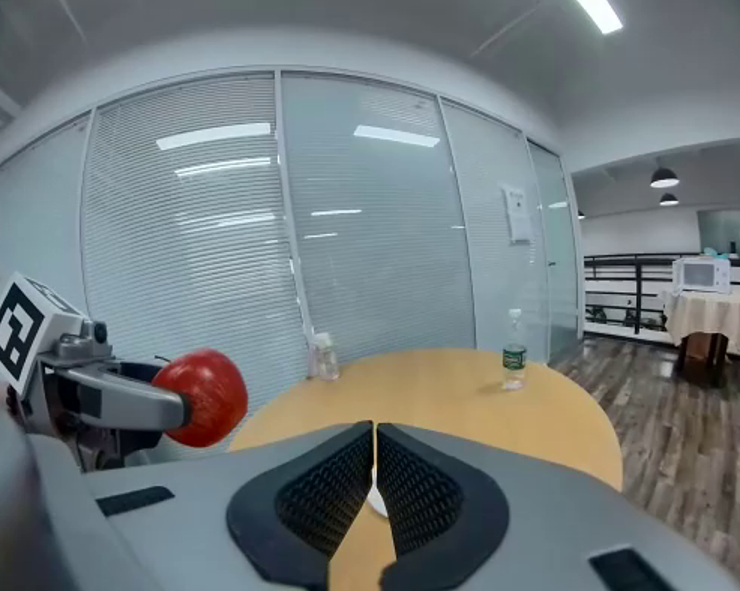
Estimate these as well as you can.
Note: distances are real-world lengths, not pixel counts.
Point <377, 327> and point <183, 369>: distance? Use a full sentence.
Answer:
Measured in 3D, the distance from point <377, 327> to point <183, 369> is 1077 millimeters.
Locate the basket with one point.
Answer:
I don't see the basket anywhere in the frame.
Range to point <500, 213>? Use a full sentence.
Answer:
Looking through the camera, point <500, 213> is about 1550 millimeters away.
